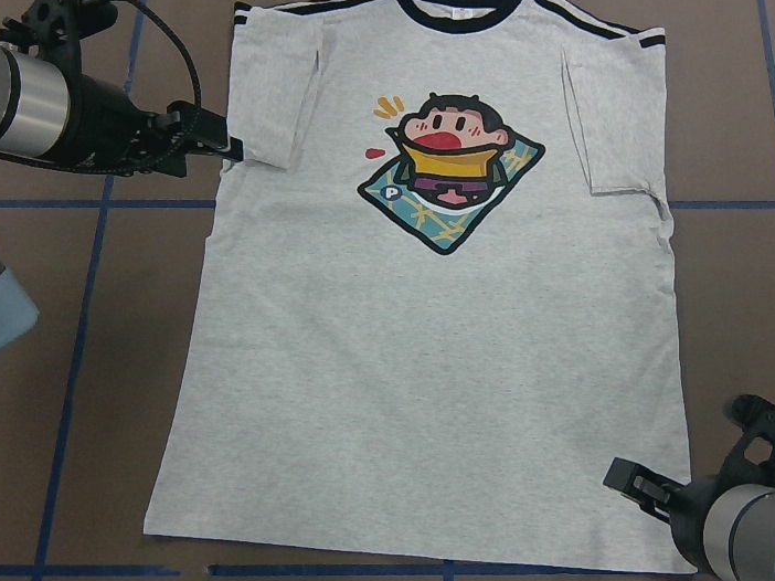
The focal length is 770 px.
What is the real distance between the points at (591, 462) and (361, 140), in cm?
45.9
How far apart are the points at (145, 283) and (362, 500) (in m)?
0.346
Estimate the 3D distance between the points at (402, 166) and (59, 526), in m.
0.524
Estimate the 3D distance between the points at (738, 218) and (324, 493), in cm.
55.6
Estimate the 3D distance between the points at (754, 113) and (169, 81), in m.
0.720
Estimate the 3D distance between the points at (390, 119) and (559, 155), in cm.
20.9
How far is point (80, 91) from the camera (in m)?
0.595
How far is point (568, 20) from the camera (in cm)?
98.1
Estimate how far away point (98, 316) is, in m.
0.847
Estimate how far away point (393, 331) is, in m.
0.839
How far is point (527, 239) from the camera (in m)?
0.881
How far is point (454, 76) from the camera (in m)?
0.965
